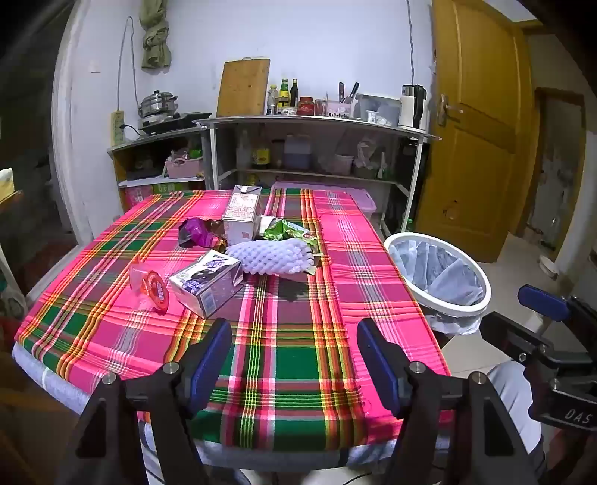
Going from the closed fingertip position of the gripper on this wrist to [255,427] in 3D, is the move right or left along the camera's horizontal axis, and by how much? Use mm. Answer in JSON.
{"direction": "left", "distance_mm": 29}

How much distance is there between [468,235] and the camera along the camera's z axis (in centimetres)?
118.1

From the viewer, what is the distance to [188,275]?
23.1 cm

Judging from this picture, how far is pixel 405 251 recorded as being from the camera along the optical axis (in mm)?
468

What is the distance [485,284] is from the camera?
1.093ft

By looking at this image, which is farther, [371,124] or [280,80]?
[280,80]

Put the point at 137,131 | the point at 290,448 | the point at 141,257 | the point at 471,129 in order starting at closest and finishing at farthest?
the point at 290,448 → the point at 141,257 → the point at 471,129 → the point at 137,131

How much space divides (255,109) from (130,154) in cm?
85.2

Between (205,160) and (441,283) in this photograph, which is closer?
(441,283)

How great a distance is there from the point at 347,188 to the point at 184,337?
1.227 m

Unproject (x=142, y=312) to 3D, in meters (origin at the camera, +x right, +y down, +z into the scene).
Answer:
(-0.179, 0.060, 0.219)

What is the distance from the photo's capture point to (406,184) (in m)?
1.133

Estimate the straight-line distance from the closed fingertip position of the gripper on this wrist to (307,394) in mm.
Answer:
79

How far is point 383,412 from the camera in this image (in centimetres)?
14.3

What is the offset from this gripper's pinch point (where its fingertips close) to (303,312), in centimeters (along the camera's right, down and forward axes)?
(0.8, 2.0, 11.0)

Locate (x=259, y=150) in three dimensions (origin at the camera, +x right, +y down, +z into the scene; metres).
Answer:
(-0.218, -0.652, 1.233)

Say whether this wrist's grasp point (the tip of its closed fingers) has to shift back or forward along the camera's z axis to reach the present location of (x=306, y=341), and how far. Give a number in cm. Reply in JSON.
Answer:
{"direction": "forward", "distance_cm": 7.8}

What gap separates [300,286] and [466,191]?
1.338 metres

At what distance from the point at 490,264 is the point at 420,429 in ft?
6.078

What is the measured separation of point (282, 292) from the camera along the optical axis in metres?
0.266

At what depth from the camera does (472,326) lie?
1.043 feet

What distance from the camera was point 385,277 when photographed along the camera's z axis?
296 mm

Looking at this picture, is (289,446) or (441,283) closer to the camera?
(289,446)

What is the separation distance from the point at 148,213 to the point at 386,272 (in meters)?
0.523

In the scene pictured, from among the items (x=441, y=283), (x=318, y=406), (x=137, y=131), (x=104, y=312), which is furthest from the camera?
(x=137, y=131)

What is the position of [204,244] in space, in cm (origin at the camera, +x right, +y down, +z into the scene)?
(-14.5, -2.6, 34.1)

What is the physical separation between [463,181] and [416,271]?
97.9cm
